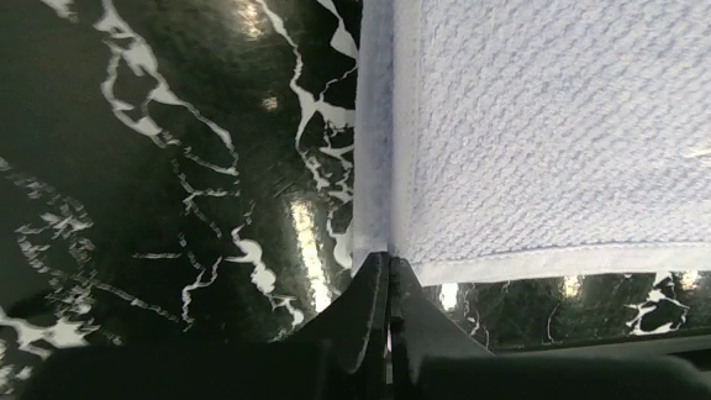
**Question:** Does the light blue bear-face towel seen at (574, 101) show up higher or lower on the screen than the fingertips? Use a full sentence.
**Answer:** The light blue bear-face towel seen at (574, 101) is higher in the picture.

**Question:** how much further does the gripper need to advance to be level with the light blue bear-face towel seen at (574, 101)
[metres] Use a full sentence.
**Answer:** Moving straight along its axis, the tool tip reaches the level of the light blue bear-face towel seen at (574, 101) after 0.027 metres.

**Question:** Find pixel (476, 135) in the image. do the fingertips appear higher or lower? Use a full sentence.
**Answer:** The fingertips are lower in the image.

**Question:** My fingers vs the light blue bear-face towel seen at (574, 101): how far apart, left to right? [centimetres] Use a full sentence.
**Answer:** The left-right offset of the light blue bear-face towel seen at (574, 101) with respect to the end effector is 5.1 centimetres right.

